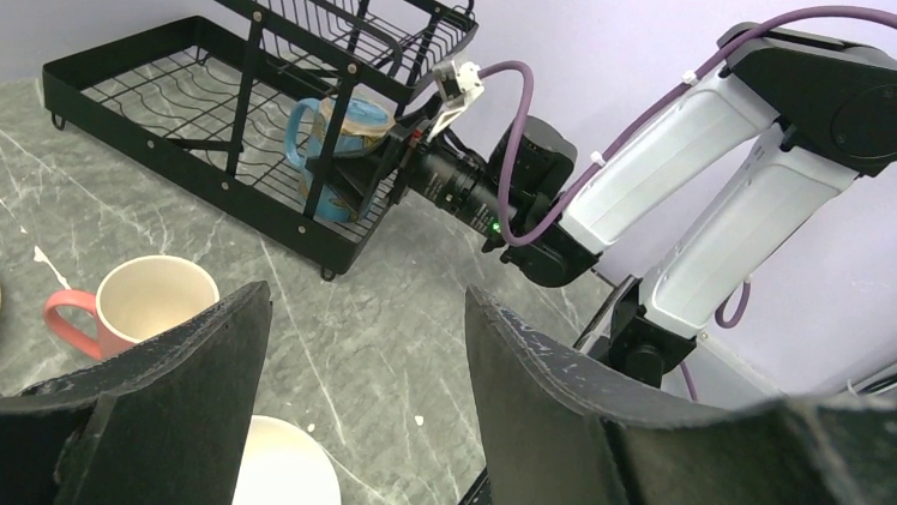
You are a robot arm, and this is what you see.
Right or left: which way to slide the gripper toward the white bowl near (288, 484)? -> left
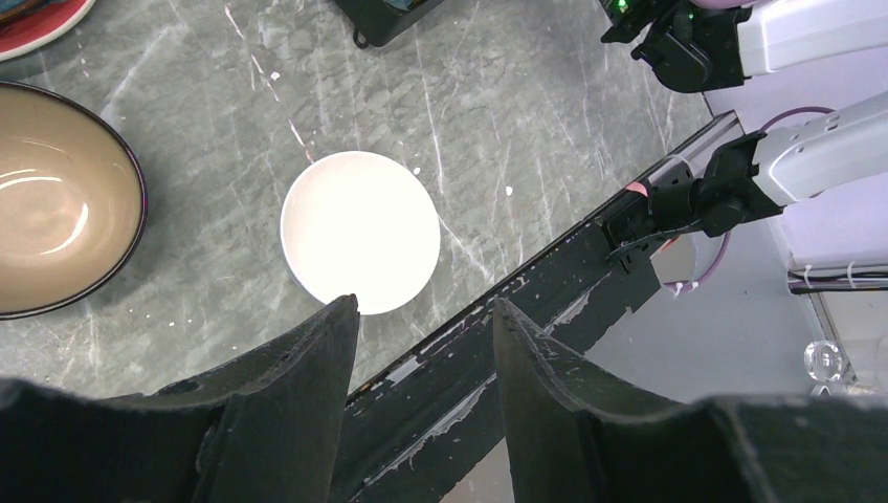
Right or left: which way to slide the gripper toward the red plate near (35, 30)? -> left
